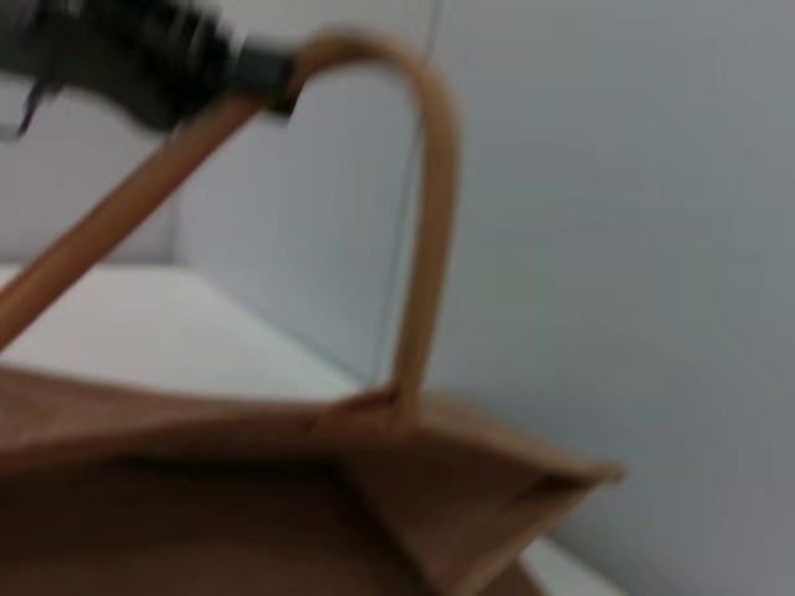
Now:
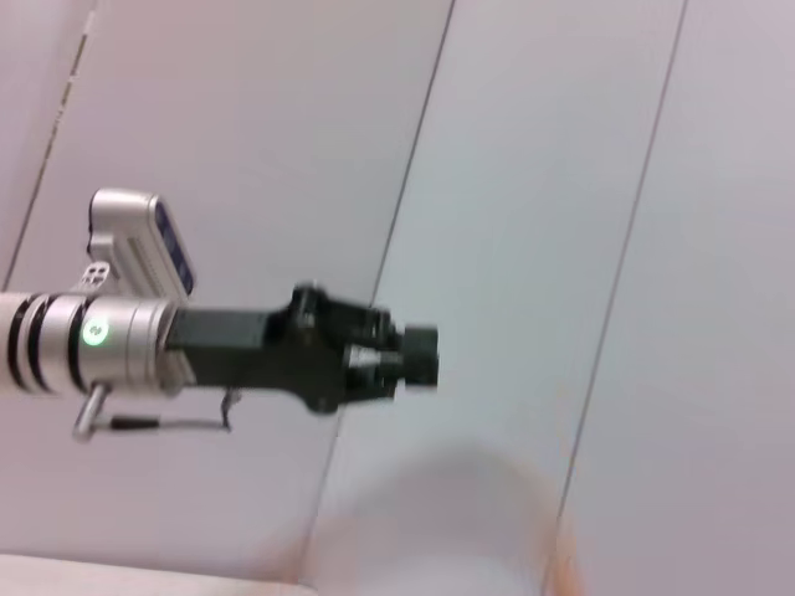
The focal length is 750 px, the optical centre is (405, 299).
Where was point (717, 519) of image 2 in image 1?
[577, 117]
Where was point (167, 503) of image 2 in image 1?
[9, 186]
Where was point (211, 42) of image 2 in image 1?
out of view
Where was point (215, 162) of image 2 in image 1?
out of view
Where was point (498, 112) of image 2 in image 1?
out of view
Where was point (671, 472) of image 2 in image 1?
[534, 76]
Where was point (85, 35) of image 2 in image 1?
out of view
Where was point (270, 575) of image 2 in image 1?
[146, 252]
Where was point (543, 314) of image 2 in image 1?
out of view
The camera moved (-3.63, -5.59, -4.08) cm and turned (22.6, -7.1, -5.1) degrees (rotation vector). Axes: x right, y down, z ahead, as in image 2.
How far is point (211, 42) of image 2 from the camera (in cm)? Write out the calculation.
In image 1: out of view, so can't triangulate
Depth by eye ≈ 77.5 cm
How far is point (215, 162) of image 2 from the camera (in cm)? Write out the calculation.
In image 1: out of view, so can't triangulate
Depth by eye ≈ 78.8 cm
